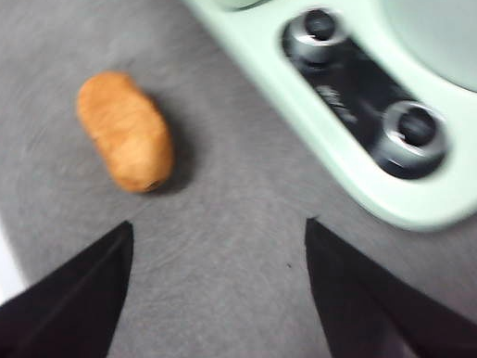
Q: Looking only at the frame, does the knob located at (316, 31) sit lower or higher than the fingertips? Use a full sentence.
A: The knob located at (316, 31) is higher in the frame.
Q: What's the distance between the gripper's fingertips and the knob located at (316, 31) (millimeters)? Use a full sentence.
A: Distance from the claw tips to the knob located at (316, 31) is estimated at 182 millimeters.
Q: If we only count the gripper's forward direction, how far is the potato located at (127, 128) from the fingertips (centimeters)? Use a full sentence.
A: Along the tool axis, the potato located at (127, 128) sits beyond the tool tip by 15.3 centimeters.
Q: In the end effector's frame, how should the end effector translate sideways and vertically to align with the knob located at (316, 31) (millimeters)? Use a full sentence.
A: The in-plane displacement from the gripper axis to the knob located at (316, 31) amounts to 62 millimeters right and 37 millimeters up.
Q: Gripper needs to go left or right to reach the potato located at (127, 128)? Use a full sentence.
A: In the photo, the potato located at (127, 128) is found to the left of the gripper.
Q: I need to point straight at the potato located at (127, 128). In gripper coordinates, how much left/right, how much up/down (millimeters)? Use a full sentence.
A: The alignment correction needed for the potato located at (127, 128) in the end effector's frame is 60 millimeters left and 24 millimeters down.
